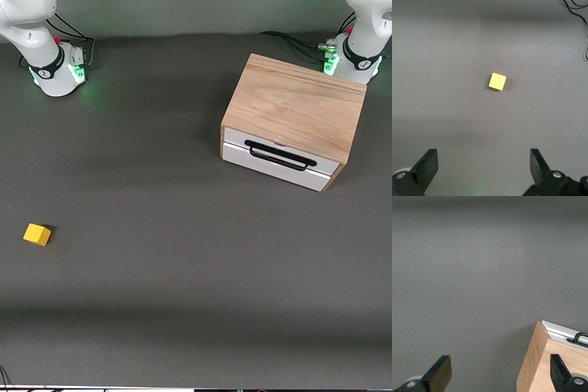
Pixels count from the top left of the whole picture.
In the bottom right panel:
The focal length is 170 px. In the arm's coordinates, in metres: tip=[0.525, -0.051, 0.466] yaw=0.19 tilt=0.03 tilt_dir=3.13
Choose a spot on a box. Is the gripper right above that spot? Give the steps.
Box: pixel (576, 369)
Where the gripper would land: (513, 308)
Gap right in the picture: about 0.165 m
Gap up in the picture: about -0.138 m
Picture right, in the arm's axes = (cos(yaw), sin(yaw)) = (cos(0.19), sin(0.19)) = (0.982, 0.189)
Picture up, in the arm's axes = (-sin(yaw), cos(yaw)) = (-0.189, 0.982)
Move = gap right * picture right + gap up * picture up = 0.165 * (0.982, 0.189) + (-0.138) * (-0.189, 0.982) = (0.188, -0.104) m
New position = tip + move = (0.525, -0.051) + (0.188, -0.104) = (0.713, -0.155) m
Length of the move = sqrt(0.188^2 + (-0.104)^2) = 0.215 m
Lined up (within 0.02 m)? 0.215 >= 0.02, so no
